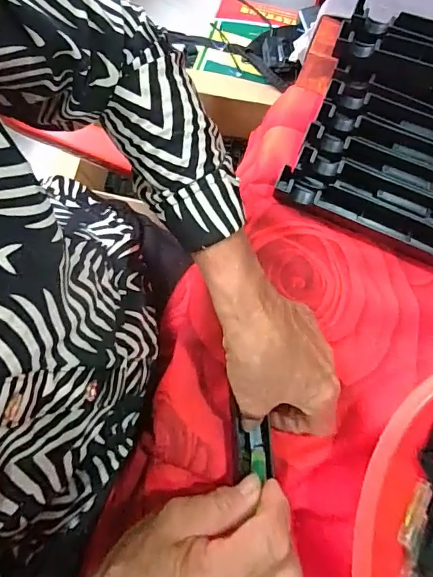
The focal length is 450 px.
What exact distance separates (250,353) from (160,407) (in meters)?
0.124

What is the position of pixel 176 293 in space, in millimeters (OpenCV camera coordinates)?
(-42, -8, 473)

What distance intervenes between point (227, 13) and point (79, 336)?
34.88 inches

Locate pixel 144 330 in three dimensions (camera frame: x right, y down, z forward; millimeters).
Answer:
(-68, 25, 444)

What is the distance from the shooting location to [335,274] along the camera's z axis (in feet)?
1.292

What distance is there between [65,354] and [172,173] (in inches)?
5.14

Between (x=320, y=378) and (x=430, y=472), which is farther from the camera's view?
(x=430, y=472)

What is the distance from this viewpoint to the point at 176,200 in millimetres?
281

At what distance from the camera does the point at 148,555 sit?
0.988 feet

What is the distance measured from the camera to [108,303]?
0.370 metres

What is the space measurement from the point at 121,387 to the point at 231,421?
8.7 cm

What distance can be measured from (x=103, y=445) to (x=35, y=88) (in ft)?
0.934

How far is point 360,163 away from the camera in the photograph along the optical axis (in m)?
0.385

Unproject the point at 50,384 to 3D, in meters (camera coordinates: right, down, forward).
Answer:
(-0.100, 0.046, 0.298)

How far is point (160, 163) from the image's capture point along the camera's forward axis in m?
0.275

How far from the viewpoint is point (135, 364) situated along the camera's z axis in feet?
1.394

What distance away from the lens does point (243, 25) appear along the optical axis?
2.967 ft

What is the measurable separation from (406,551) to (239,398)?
148 millimetres

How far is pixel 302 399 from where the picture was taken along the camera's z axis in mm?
317
